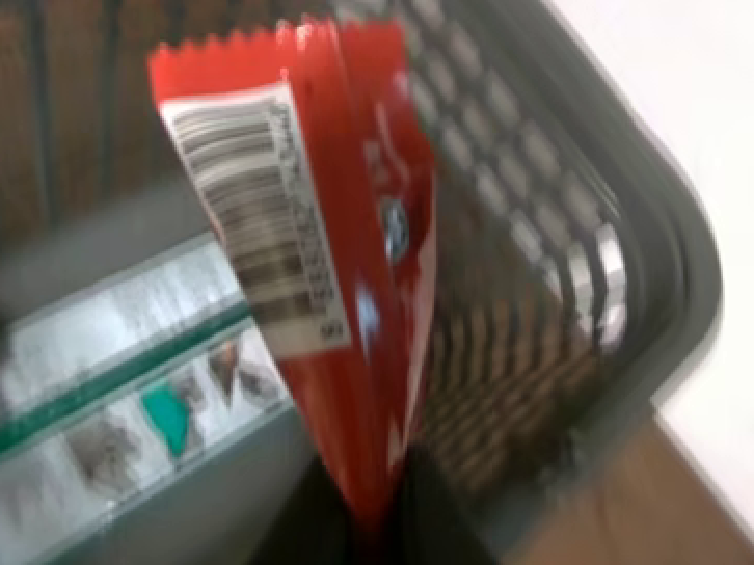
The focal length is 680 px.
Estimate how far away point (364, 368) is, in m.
0.080
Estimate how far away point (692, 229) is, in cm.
32.4
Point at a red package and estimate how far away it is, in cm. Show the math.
Location: (287, 113)
Edges: (269, 32), (390, 500)
Size in the image = √((390 − 269)² + (500 − 32)²) = 483 px
Physical size ≈ 5.7 cm
Depth = focal length × physical size / size in the image = 680 × 5.7 / 483 = 8.0 cm
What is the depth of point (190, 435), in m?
0.424
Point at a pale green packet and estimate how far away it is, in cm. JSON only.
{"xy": [11, 501], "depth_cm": 37.4}
